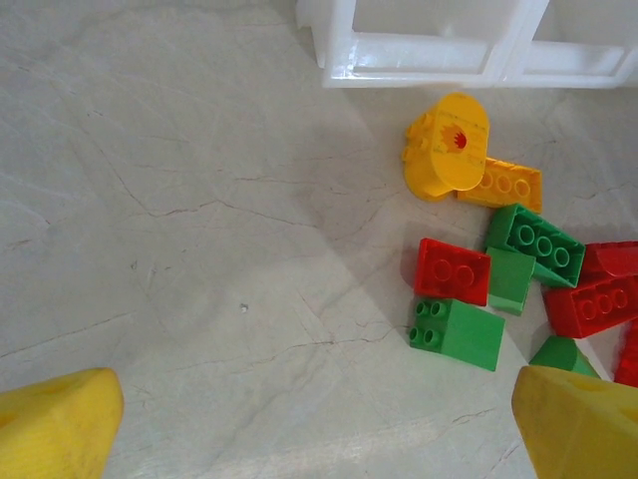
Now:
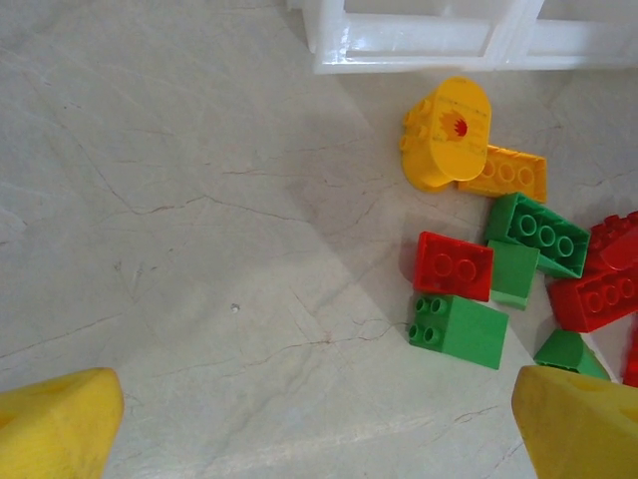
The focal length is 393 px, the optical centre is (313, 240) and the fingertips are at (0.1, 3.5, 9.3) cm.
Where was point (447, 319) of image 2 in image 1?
[447, 322]
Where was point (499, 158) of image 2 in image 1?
[497, 170]
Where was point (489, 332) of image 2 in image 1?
[487, 335]
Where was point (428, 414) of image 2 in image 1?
[427, 415]
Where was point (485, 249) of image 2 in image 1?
[483, 256]
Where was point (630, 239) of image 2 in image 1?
[622, 252]
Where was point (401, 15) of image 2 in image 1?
[405, 34]
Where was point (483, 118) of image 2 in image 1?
[482, 131]
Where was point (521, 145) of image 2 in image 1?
[518, 158]
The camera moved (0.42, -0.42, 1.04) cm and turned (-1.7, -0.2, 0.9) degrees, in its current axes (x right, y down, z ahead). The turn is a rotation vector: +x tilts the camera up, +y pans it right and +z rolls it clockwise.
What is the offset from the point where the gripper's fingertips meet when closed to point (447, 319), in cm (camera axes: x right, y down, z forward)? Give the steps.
Match in image 1: (447, 322)
Lens distortion: small
With the camera's turn undone = (447, 322) rotated by (1.7, 0.2, -0.9) degrees = (449, 308)
Disparity in y = 308 − 319 = -11 px
Pixels from centre = 308 − 240 = 68 px
Depth = (focal length × move down − pixels from centre × move ahead) / disparity = (393 × (-0.42) − 68 × 1.04) / (-11) = (-165.06 − 70.72) / (-11) = -235.78 / (-11) = 21.4 cm
Right of the camera = (x − centre x) × depth / focal length = (447 − 313) × 21.4 / 393 = 7.3 cm
Down from the camera = (y − centre y) × depth / focal length = (319 − 240) × 21.4 / 393 = 4.3 cm
From the fingertips = (right, down, depth) − fingertips = (7.3, 4.3, 21.4) − (0.1, 3.5, 9.3) = (7.2, 0.8, 12.1) cm
Between the fingers? no
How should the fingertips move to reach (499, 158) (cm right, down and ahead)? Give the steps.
Match in image 1: (497, 170)
Lens distortion: small
With the camera's turn undone = (497, 170) rotated by (1.7, 0.2, -0.9) degrees = (499, 155)
Disparity in y = 155 − 158 = -3 px, too small to triangulate
Depth ≈ 25.7 cm
Right of the camera ≈ 12.3 cm
Down from the camera ≈ -5.5 cm
From the fingertips = (right, down, depth) − fingertips = (12.3, -5.5, 25.7) − (0.1, 3.5, 9.3) = (12.2, -9.0, 16.4) cm
Between the fingers? no
